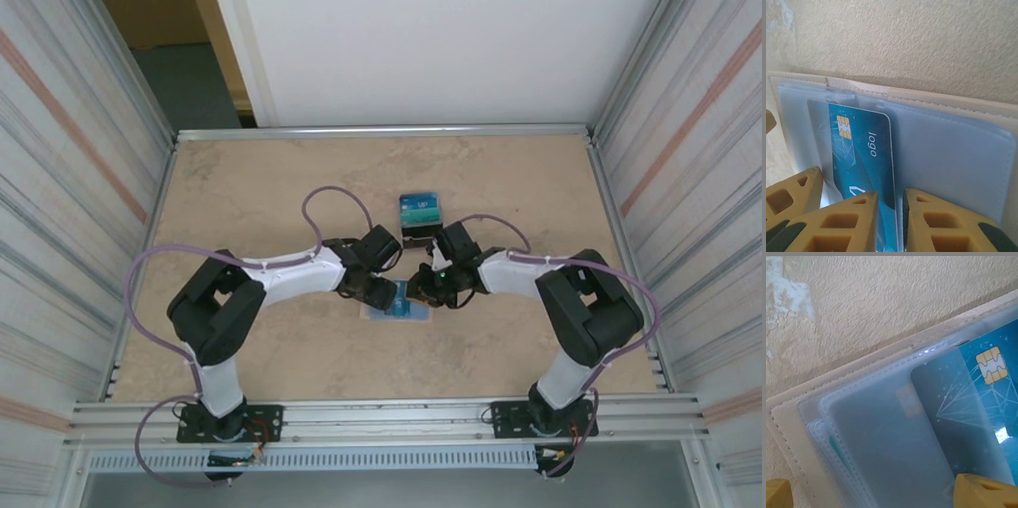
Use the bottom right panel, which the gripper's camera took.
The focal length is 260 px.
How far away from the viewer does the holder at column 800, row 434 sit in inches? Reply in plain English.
Estimated at 3.9 inches.
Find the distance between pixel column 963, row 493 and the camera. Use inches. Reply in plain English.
Around 3.4 inches.
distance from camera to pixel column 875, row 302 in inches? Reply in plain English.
3.8 inches from the camera.
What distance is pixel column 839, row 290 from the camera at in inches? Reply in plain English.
3.7 inches from the camera.
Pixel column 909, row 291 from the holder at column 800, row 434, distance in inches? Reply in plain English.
Around 2.7 inches, point to point.
